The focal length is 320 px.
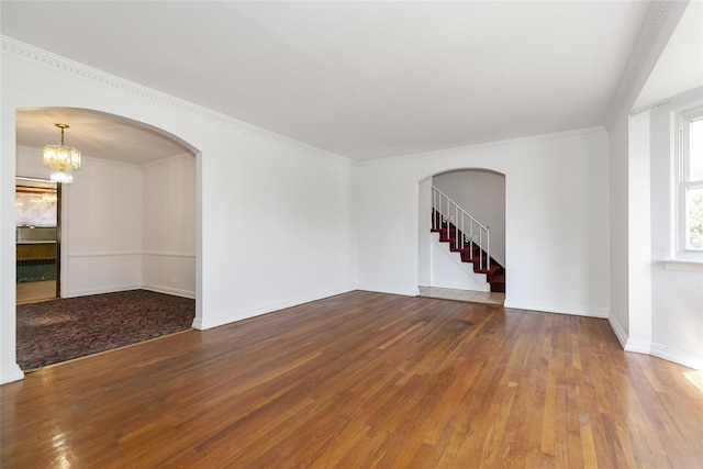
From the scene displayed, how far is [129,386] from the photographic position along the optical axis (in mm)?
2756

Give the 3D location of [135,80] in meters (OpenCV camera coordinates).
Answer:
(-2.36, -1.68, 3.55)

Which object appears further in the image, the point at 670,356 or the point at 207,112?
the point at 207,112

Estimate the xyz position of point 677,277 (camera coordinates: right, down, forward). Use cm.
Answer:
(332, 44, 330)

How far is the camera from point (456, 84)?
359 cm

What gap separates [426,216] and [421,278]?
59.8 inches

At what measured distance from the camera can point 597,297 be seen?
5039 millimetres

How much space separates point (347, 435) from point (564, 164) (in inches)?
209

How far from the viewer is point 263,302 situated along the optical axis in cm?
523

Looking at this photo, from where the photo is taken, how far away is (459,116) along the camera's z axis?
4609 mm

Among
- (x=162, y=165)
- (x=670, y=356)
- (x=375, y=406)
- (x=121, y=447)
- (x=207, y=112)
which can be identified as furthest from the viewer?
(x=162, y=165)

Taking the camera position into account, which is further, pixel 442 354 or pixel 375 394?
pixel 442 354

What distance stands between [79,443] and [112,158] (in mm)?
6768

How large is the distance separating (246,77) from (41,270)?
9.84m

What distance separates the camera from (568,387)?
8.95ft

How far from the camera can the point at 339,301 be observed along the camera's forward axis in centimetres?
621

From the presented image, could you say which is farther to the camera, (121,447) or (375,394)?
(375,394)

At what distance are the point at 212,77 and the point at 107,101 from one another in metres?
1.14

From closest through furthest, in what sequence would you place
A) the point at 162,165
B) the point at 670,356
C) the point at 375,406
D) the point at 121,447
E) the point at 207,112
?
the point at 121,447, the point at 375,406, the point at 670,356, the point at 207,112, the point at 162,165

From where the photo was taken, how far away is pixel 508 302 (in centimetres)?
569

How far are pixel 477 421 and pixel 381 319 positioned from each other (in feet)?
8.96

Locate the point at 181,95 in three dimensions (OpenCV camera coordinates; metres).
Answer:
(-2.06, -1.69, 3.93)

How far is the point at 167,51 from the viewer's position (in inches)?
116
